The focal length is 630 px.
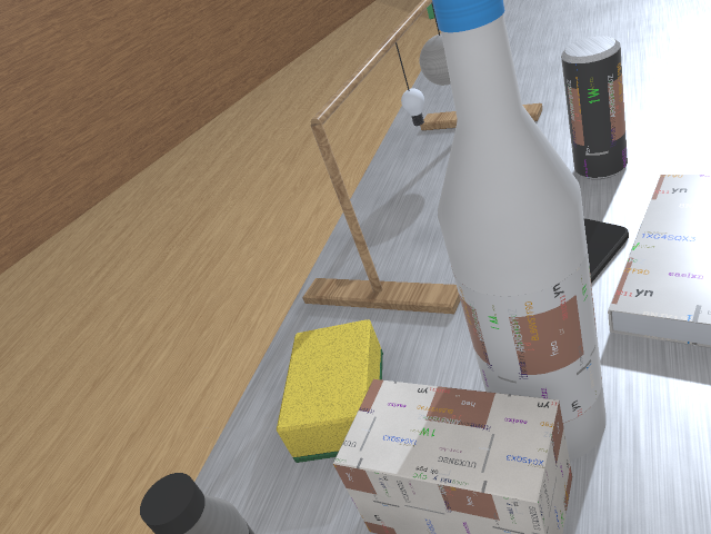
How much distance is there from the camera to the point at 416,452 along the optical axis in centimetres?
36.0

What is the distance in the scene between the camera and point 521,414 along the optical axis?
35.8 cm

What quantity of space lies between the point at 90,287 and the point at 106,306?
0.191 metres

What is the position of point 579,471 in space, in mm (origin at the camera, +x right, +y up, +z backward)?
(145, -132, -404)

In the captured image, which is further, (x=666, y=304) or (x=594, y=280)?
(x=594, y=280)

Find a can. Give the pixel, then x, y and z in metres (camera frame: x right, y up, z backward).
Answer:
(596, 106), at (0.230, 0.154, -0.597)

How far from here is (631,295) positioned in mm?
476

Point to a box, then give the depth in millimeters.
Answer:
(456, 462), 346 millimeters

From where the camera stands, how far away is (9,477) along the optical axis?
1.638 metres

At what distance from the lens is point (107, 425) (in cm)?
168.2

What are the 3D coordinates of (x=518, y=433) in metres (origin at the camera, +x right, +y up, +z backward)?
(0.091, -0.093, -0.348)

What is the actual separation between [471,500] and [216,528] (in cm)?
13.7

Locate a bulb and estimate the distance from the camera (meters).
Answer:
(413, 105), 0.641 meters

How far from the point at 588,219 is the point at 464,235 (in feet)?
1.041

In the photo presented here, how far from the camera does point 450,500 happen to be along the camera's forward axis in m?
0.346

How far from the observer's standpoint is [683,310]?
1.473 ft

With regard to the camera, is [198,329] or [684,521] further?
[198,329]

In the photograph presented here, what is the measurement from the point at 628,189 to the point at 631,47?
36.1 cm

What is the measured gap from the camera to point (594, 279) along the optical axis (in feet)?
1.759
